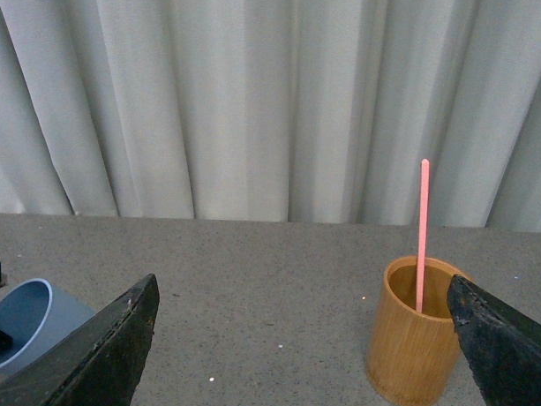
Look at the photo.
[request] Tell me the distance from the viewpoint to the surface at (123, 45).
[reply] The camera is 47.9 cm from the surface at (123, 45).
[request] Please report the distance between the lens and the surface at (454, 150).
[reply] Roughly 59.6 cm.
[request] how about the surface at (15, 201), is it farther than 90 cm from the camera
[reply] no
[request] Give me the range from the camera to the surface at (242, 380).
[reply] I'd say 37.0 cm.
